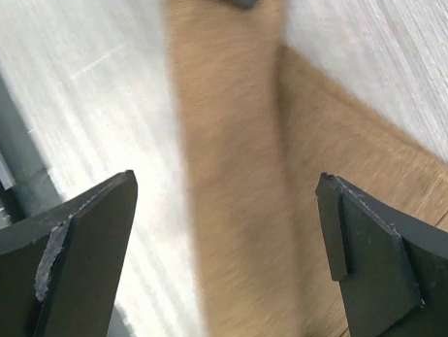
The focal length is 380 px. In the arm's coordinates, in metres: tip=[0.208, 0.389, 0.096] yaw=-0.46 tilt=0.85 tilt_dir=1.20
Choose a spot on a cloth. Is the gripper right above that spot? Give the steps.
Cloth: at (268, 124)
Where the gripper would land: (238, 171)
Gap right in the image ~ 0.015 m
Gap up in the image ~ 0.025 m
Image right, in the arm's axes = (cos(yaw), sin(yaw)) = (cos(-0.46), sin(-0.46)) = (0.896, -0.444)
Image up, in the arm's axes = (-sin(yaw), cos(yaw)) = (0.444, 0.896)
Move = gap right * image right + gap up * image up = 0.015 * (0.896, -0.444) + 0.025 * (0.444, 0.896) = (0.025, 0.016) m
Goal = tip + move = (0.208, 0.389) + (0.025, 0.016) = (0.233, 0.405) m
Distance to move = sqrt(0.025**2 + 0.016**2) = 0.030 m
Lined up (within 0.02 m)? 0.030 >= 0.02, so no
